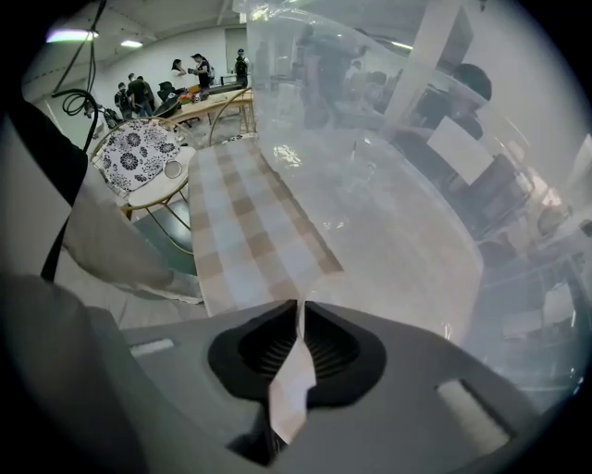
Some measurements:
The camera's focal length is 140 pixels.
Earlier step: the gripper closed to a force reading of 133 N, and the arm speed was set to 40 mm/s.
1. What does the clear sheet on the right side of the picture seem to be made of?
It seems to be made of transparent plastic.
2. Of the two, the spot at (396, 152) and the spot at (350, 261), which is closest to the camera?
the spot at (350, 261)
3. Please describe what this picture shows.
A gripper with black fingers is holding the edge of a material beside a brown and white checked surface and a large transparent sheet, with a chair holding a floral cushion and several people in the background.
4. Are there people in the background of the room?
Yes, there are.
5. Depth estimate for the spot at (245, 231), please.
approximately 20.1 centimetres
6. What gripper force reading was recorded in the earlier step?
The recorded gripper force reading was 133 N.
